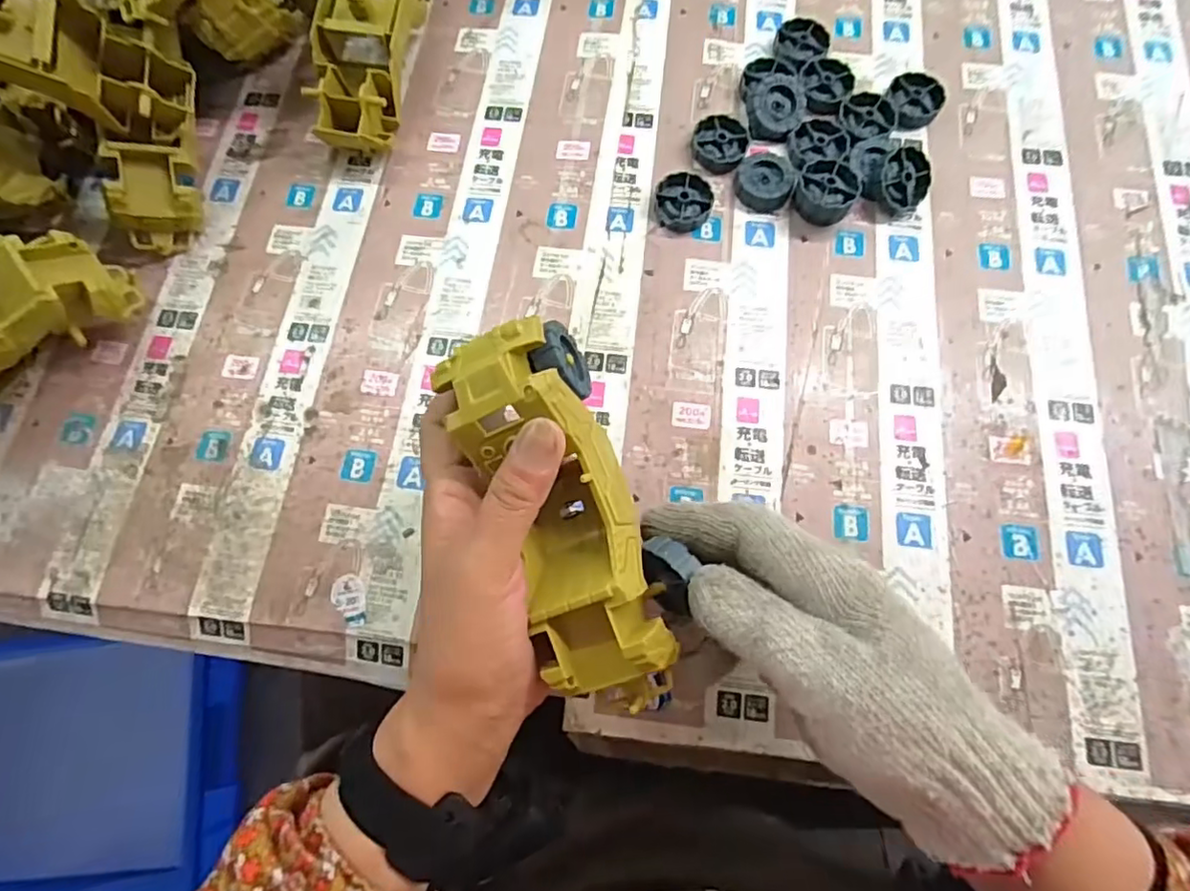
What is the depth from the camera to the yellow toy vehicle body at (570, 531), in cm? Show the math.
Edges: (493, 329), (633, 713)
Actual span across the view ≈ 17.9 cm
Span in pixels = √((633 − 493)² + (713 − 329)²) = 409 px
Focal length ≈ 610 px
Distance = focal length × actual span ÷ span in pixels = 610 × 17.9 ÷ 409 = 26.7 cm
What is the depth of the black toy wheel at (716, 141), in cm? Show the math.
Edges: (719, 114), (719, 175)
Actual span across the view ≈ 4.2 cm
Span in pixels = 175 − 114 = 61 px
Distance = focal length × actual span ÷ span in pixels = 610 × 4.2 ÷ 61 = 42.0 cm
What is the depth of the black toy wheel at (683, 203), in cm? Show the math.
Edges: (683, 171), (683, 235)
Actual span across the view ≈ 4.3 cm
Span in pixels = 235 − 171 = 64 px
Distance = focal length × actual span ÷ span in pixels = 610 × 4.3 ÷ 64 = 41.0 cm
